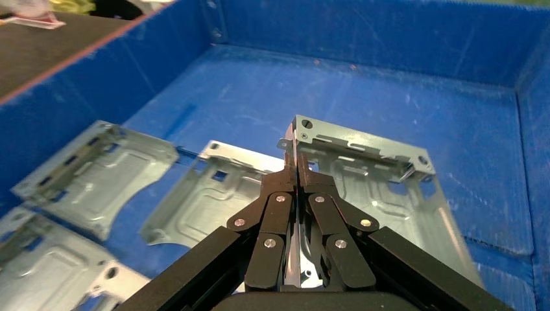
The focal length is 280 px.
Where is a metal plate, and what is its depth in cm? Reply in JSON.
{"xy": [113, 160], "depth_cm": 30.1}
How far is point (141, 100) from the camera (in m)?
0.359
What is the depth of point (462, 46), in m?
0.307
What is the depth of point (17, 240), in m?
0.238
